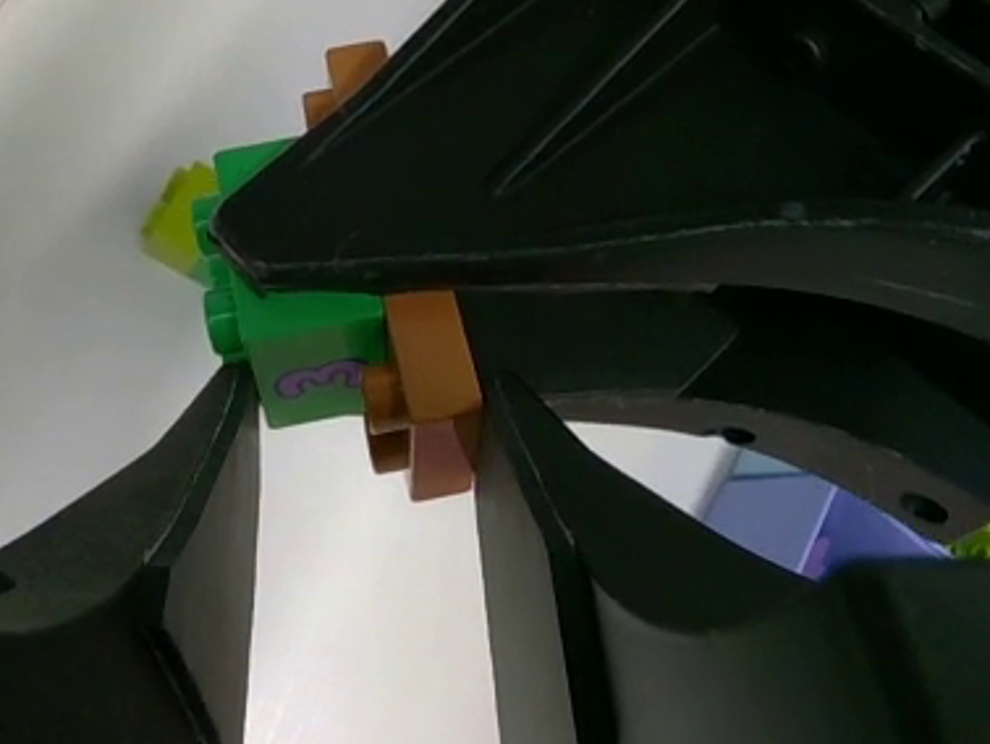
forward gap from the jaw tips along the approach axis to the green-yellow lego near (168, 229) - 16.6 cm
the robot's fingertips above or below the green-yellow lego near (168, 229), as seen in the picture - below
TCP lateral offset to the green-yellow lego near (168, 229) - 7.3 cm to the left
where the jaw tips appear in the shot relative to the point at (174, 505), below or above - above
